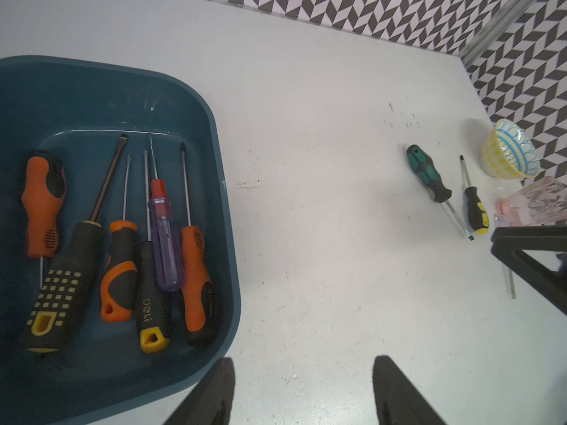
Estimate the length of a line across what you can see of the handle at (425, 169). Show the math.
Physical size ≈ 10.1 cm
Edges: (409, 146), (447, 199)
Size in the image = √((447 − 409)² + (199 − 146)²) = 65 px
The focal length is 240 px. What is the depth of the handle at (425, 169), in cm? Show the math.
Depth = focal length × physical size ÷ size in the image = 240 × 10.1 ÷ 65 = 37.3 cm
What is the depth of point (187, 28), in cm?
33.9
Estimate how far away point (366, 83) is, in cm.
44.7
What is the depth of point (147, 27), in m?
0.316
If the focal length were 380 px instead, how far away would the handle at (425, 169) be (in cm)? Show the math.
Depth = focal length × physical size ÷ size in the image = 380 × 10.1 ÷ 65 = 59.0 cm
